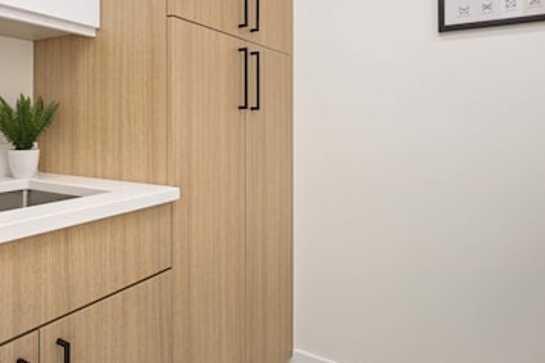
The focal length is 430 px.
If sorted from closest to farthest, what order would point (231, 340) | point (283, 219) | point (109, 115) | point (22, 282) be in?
point (22, 282), point (109, 115), point (231, 340), point (283, 219)

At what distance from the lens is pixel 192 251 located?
4.37 ft

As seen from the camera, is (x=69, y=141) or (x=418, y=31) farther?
(x=418, y=31)

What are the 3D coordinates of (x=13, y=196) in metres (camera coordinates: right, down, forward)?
(-0.83, 0.05, 1.30)

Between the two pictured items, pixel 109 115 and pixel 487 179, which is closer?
pixel 109 115

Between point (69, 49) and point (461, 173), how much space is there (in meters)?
1.49

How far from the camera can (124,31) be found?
4.08 ft

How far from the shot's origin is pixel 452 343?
1.79 meters

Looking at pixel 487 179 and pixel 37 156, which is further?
pixel 487 179

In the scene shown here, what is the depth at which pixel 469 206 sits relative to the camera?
170 cm

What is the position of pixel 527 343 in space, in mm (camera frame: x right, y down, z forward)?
(859, 538, 1675)

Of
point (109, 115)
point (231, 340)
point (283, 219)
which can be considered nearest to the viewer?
point (109, 115)

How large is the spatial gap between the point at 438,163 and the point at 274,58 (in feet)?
2.49

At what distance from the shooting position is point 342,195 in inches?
75.3

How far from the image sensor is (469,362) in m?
1.77

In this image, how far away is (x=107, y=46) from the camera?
1.28 m

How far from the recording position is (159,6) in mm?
1170

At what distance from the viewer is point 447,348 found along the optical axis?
180 centimetres

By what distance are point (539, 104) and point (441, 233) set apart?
22.3 inches

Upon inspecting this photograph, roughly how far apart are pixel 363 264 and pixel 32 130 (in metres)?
1.39

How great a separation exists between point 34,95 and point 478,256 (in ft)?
5.66

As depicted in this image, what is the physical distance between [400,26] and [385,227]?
0.81 metres

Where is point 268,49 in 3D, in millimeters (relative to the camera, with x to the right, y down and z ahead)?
(-21, -547, 1717)
